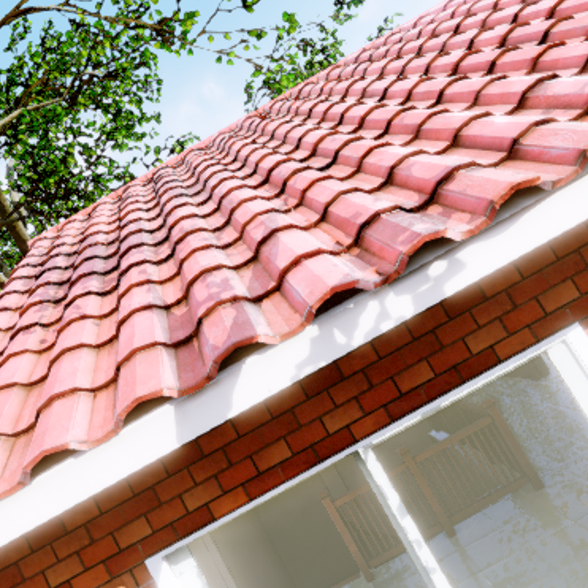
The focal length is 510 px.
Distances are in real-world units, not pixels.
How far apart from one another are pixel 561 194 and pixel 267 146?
3553 millimetres

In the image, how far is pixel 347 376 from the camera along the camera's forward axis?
3.23 meters

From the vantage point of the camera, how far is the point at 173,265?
4.04 m

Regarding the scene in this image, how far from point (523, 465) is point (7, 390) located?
17.9ft

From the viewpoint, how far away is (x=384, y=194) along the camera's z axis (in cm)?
349

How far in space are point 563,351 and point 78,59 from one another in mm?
13011

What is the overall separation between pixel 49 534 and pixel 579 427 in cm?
650

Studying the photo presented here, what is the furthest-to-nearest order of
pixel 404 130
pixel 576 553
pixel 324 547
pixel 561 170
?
pixel 324 547 > pixel 576 553 > pixel 404 130 > pixel 561 170

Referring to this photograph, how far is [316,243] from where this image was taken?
312cm

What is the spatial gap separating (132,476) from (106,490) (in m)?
0.19

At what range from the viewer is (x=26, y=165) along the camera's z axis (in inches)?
369

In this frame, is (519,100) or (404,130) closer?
(519,100)

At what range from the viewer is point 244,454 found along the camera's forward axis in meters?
3.15

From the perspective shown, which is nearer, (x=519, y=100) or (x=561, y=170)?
(x=561, y=170)

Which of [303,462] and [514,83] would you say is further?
[514,83]

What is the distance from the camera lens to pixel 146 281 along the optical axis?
3804 mm

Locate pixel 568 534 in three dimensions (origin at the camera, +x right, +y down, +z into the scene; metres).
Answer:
(2.49, 2.23, 5.11)

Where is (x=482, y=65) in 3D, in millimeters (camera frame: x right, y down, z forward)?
(1584, -1967, 4638)

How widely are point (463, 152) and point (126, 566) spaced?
11.2 ft

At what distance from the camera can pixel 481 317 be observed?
10.9 feet

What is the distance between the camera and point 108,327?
360 cm

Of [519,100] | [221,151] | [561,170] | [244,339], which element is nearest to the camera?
[244,339]

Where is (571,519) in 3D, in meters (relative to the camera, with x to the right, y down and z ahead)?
(2.62, 2.16, 5.32)
